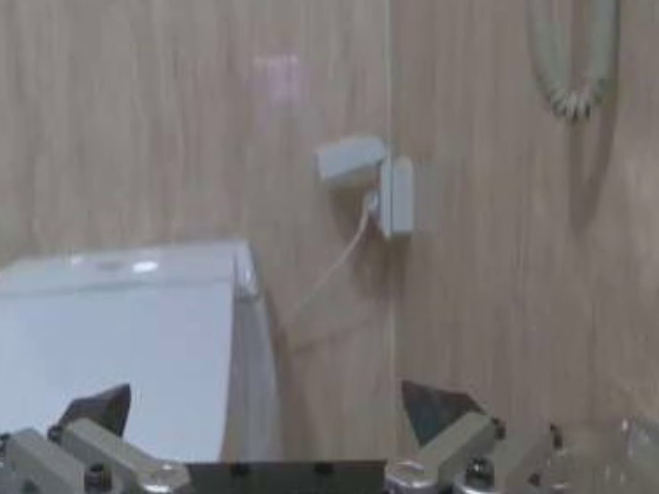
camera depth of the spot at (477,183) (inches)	25
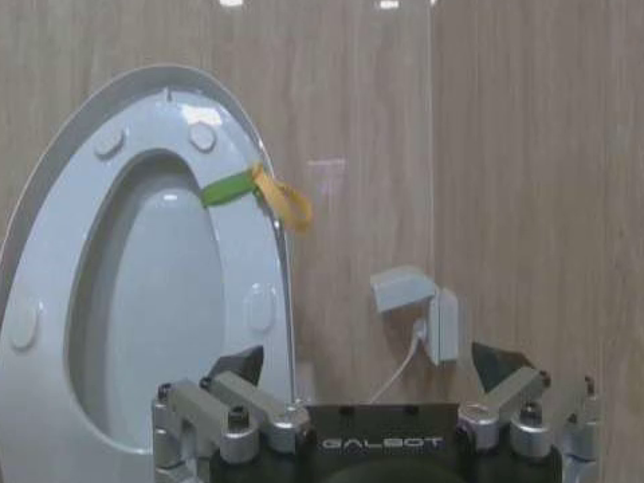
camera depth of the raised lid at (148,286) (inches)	25
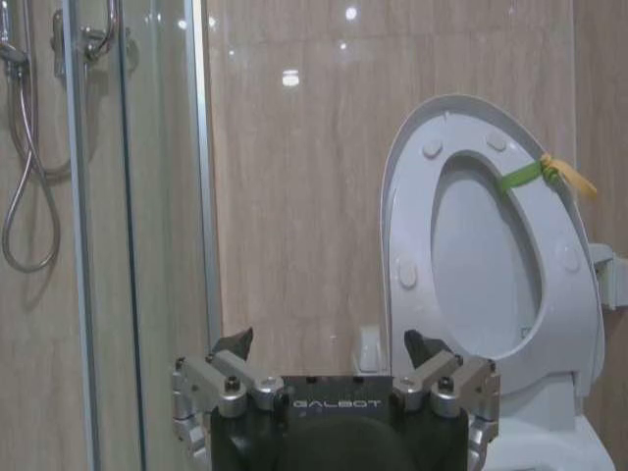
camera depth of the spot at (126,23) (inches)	20
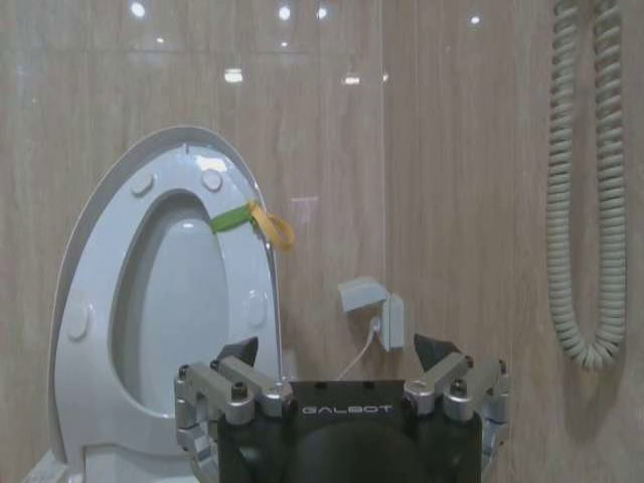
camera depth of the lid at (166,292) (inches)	24
